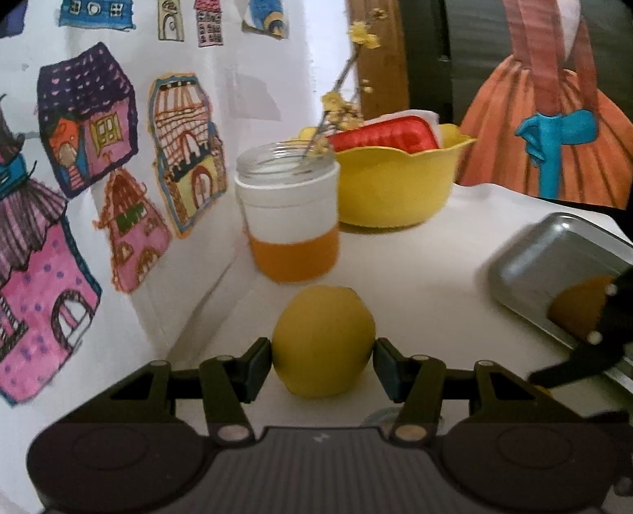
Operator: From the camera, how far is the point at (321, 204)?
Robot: 22.5 cm
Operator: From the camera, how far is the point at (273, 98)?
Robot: 29.6 cm
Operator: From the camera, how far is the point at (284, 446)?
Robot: 5.1 cm
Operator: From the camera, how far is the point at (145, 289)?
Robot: 13.8 cm
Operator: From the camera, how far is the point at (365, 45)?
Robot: 22.9 cm
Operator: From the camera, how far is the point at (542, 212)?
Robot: 33.3 cm
